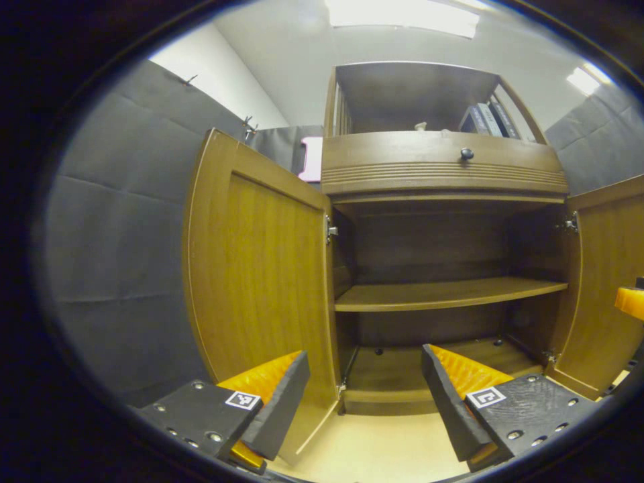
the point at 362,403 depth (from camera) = 346 millimetres.
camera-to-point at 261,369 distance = 106 millimetres.
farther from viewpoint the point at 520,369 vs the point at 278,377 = The point at 520,369.
